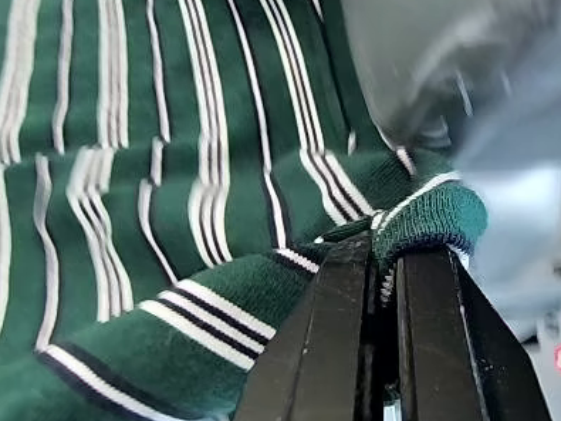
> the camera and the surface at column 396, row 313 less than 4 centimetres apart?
No
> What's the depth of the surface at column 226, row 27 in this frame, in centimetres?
Approximately 18.3 centimetres.
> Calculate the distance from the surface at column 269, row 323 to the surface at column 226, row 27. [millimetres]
Estimated: 137 millimetres.
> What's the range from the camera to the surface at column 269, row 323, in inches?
Looks like 3.5 inches.
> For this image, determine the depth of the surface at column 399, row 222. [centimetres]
It's 8.0 centimetres away.
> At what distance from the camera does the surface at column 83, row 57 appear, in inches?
Roughly 7.9 inches from the viewpoint.
